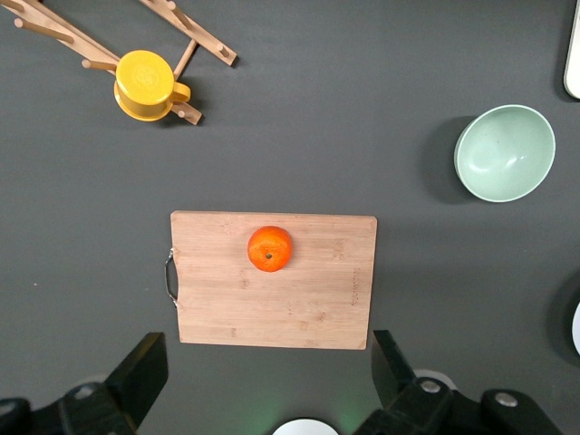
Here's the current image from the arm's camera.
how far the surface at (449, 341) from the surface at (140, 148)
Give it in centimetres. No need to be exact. 62 centimeters
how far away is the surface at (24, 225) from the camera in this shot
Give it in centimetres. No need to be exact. 59 centimeters
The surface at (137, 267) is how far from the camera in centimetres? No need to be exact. 60 centimeters
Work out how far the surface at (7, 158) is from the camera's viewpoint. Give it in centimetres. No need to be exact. 56 centimeters
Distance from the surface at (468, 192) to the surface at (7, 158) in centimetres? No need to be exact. 74 centimeters
